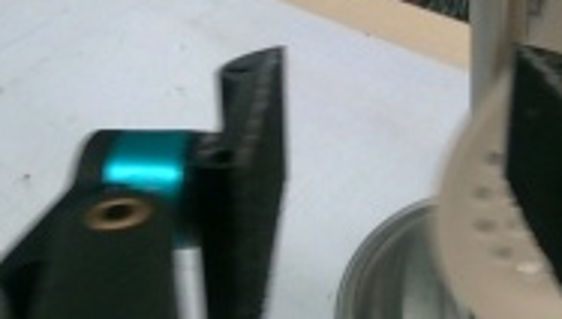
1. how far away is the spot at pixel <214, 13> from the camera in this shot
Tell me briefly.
About 55.5 cm from the camera.
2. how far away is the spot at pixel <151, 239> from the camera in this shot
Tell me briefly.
About 6.7 cm from the camera.
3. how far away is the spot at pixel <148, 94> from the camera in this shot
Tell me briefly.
About 48.9 cm from the camera.
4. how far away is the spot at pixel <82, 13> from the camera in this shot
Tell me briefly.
About 59.4 cm from the camera.
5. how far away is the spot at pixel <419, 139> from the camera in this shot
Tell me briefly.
About 40.5 cm from the camera.
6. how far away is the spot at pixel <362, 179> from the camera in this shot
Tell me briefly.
About 39.1 cm from the camera.
